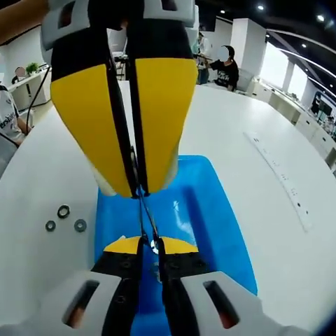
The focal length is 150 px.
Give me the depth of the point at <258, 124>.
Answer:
Approximately 17.1 in
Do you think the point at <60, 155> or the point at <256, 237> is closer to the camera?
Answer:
The point at <256, 237>
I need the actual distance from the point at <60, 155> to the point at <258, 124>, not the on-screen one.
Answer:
Approximately 22.5 in
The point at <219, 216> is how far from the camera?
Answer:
Approximately 5.5 in
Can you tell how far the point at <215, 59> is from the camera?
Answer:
Approximately 62.2 in
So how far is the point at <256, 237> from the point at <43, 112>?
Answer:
Approximately 122.9 in
